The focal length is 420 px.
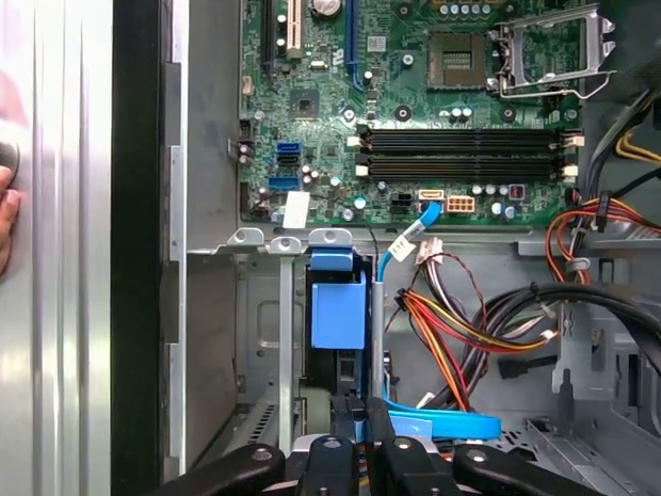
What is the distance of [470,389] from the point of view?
249 millimetres

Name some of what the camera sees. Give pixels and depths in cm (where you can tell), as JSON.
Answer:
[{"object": "disk", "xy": [338, 315], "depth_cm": 16.7}, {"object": "thin blue cable", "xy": [442, 424]}]

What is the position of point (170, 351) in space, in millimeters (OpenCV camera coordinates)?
(-62, 40, 161)

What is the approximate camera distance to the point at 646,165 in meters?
0.303

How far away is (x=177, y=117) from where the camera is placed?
0.529 ft

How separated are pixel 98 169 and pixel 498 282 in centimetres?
32.5

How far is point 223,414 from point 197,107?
191mm

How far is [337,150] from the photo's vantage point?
12.07 inches

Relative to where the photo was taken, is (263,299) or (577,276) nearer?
(577,276)

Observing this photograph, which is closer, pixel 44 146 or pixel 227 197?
pixel 227 197

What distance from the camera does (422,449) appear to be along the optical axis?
4.33 inches

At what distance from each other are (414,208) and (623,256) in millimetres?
131

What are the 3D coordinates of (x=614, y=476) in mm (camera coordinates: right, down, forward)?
(167, 134, 243)

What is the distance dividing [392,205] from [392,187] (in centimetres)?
1.6

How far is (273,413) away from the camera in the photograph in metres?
0.287

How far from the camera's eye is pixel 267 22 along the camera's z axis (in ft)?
0.988

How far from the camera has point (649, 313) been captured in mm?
215

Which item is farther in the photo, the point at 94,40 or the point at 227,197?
the point at 94,40
